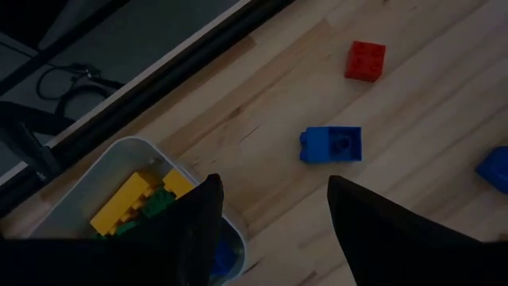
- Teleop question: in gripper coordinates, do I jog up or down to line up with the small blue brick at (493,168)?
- Go down.
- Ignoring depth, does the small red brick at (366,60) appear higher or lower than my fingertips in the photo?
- In the photo, the small red brick at (366,60) appears higher than the fingertips.
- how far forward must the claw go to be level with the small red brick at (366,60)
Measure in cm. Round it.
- 17 cm or so.
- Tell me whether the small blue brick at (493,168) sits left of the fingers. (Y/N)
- N.
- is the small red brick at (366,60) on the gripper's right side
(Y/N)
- Y.
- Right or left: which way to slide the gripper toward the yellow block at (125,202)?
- I'd say left.
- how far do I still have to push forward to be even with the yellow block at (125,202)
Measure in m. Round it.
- 0.11 m more.
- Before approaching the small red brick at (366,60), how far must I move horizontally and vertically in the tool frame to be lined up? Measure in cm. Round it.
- Move the gripper 10 cm right and 5 cm up.
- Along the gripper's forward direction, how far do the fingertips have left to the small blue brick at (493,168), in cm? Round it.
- Close to 11 cm.
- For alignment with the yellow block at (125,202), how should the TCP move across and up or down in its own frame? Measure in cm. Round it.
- The sideways and vertical offset from the gripper's axis to the yellow block at (125,202) is 13 cm left and 7 cm down.
